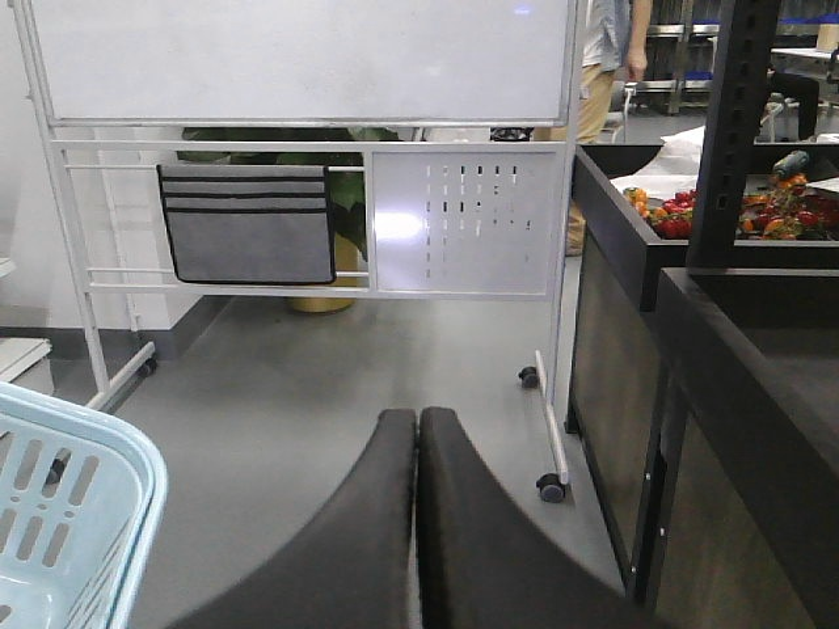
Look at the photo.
[INFO] the basket at pixel (68, 503) offset from the fingertips along pointing direction: 22.9 cm.
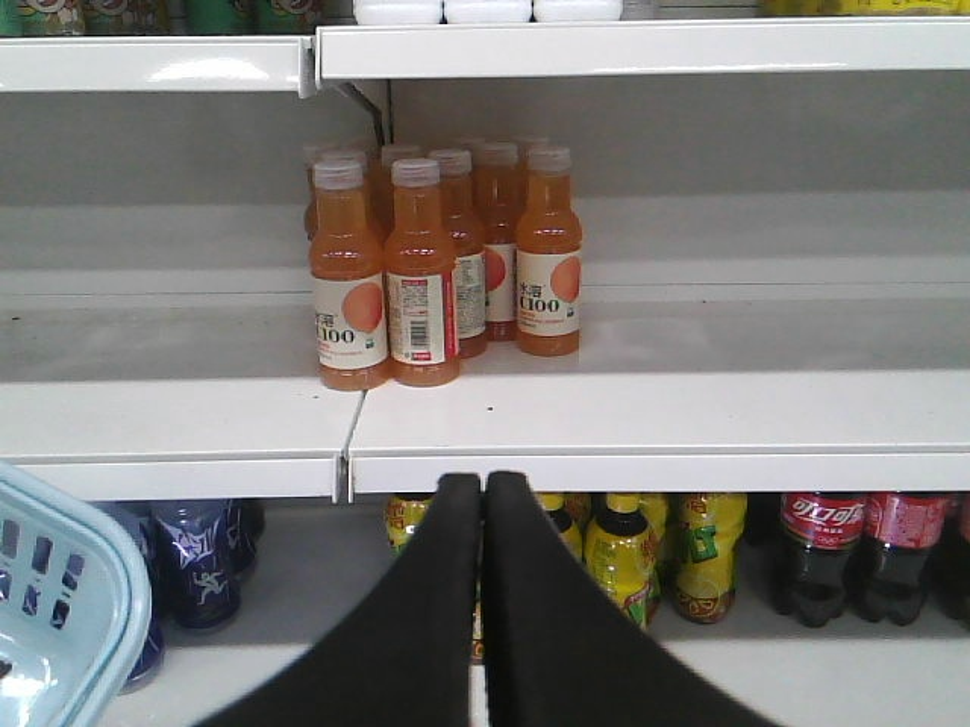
[INFO] the basket offset from the fingertips along pointing direction: 19.0 cm.
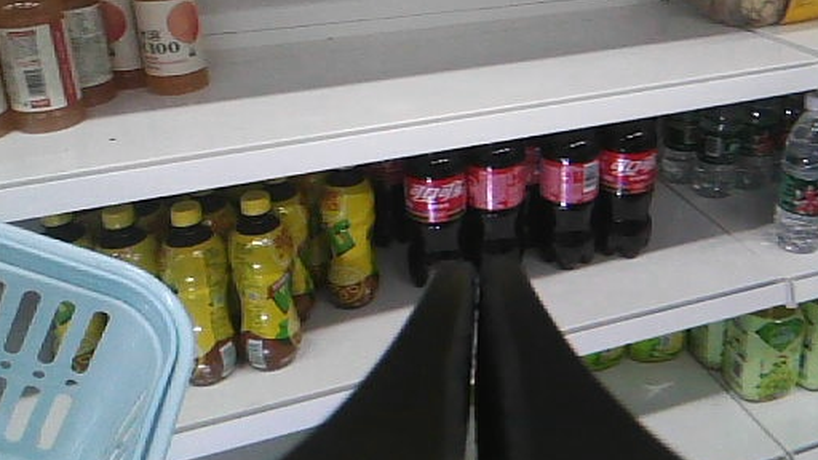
[INFO] the basket offset from the fingertips along pointing direction: 22.2 cm.
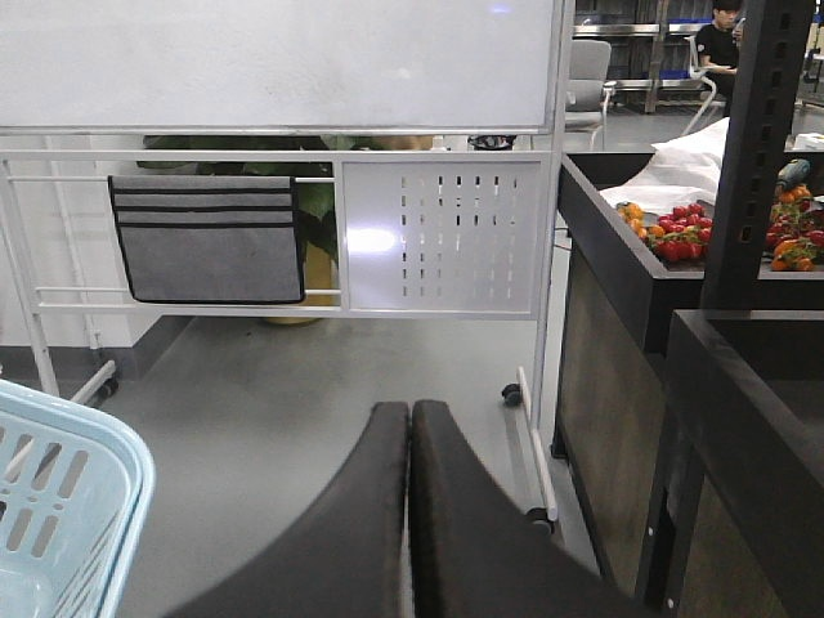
[INFO] the basket at pixel (75, 469) offset from the fingertips along pointing direction: 24.8 cm.
